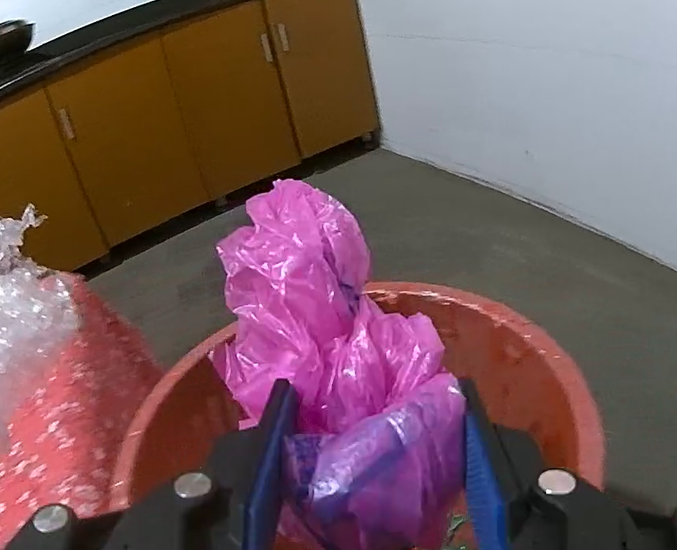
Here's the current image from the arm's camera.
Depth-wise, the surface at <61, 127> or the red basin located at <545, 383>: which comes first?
the red basin located at <545, 383>
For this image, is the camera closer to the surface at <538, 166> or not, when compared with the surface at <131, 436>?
no
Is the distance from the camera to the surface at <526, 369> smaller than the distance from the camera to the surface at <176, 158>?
yes
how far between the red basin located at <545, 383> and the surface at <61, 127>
160.1 centimeters
